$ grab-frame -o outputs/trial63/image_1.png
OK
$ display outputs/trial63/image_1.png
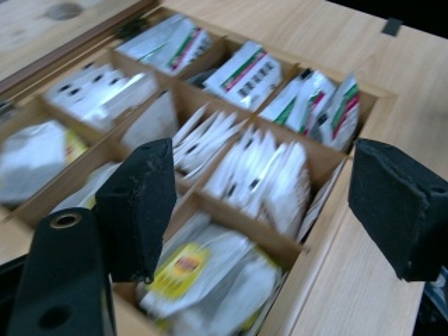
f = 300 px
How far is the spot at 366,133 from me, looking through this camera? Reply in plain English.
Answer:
Seen from the camera, the spot at 366,133 lies at a depth of 0.206 m.
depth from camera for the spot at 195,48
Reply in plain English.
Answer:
Along the camera's viewing axis, the spot at 195,48 is 0.257 m out.
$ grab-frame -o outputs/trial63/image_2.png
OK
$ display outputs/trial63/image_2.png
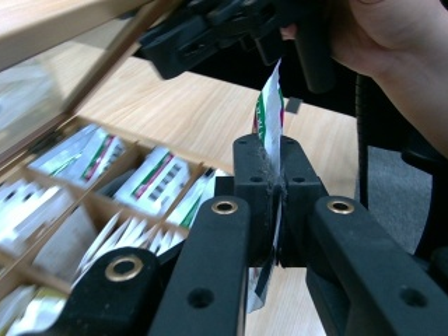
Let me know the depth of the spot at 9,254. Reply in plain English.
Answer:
The spot at 9,254 appears at a camera distance of 0.215 m.
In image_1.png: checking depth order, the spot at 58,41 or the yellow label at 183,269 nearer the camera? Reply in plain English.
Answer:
Of the two, the spot at 58,41 and the yellow label at 183,269, the one nearest the camera is the yellow label at 183,269.
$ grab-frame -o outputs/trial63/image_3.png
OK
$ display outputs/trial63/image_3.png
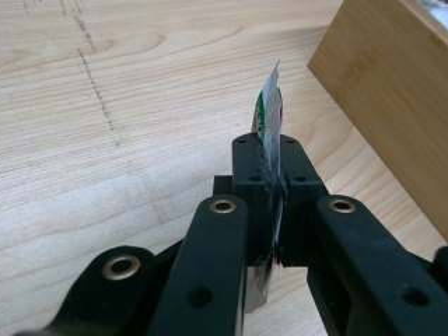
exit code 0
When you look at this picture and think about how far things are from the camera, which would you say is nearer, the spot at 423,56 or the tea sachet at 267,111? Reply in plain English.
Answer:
Comparing the spot at 423,56 and the tea sachet at 267,111, the smaller distance from the camera belongs to the tea sachet at 267,111.
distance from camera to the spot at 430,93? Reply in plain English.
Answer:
Measured from the camera, the spot at 430,93 is 0.155 m away.
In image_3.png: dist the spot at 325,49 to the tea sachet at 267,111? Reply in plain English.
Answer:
The tea sachet at 267,111 lies at a distance from the spot at 325,49 of about 0.132 m.
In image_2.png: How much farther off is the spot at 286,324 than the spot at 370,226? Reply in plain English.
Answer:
The spot at 286,324 is more remote from the camera than the spot at 370,226 by 0.187 m.
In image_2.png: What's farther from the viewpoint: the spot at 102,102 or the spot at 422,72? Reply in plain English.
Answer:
Of the spot at 102,102 and the spot at 422,72, the more remote from the camera is the spot at 102,102.
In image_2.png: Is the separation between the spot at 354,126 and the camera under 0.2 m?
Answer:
No
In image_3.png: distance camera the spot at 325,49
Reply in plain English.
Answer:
The spot at 325,49 sits 0.207 m from the camera.
